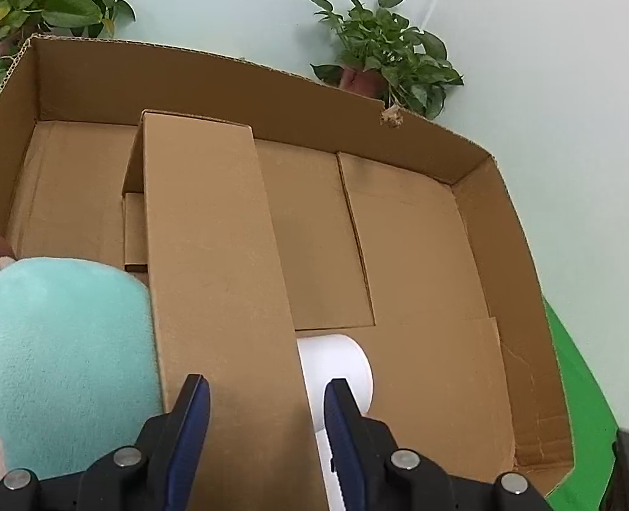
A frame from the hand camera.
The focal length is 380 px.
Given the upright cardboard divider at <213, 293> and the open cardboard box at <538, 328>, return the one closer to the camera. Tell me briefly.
The upright cardboard divider, I think.
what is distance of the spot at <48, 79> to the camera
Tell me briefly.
The spot at <48, 79> sits about 0.220 m away.
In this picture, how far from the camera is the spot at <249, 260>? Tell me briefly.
Roughly 0.163 m.
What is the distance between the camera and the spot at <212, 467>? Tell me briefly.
About 0.114 m.
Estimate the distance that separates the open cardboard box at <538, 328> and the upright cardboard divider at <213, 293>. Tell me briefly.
~0.347 m
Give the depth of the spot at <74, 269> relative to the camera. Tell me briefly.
About 0.114 m.
